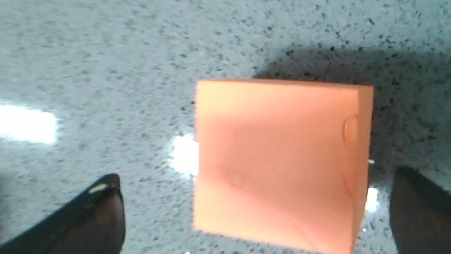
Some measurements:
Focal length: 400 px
Looking at the image, how far left or right of the fingertips is the orange block? For the orange block: 0.7cm right.
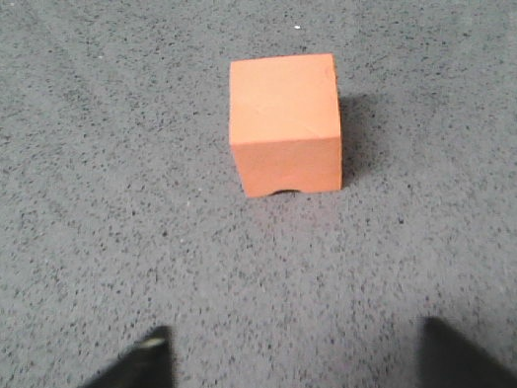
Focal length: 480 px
Looking at the image, how far left or right of the fingertips is the orange block? For the orange block: 0.9cm left.
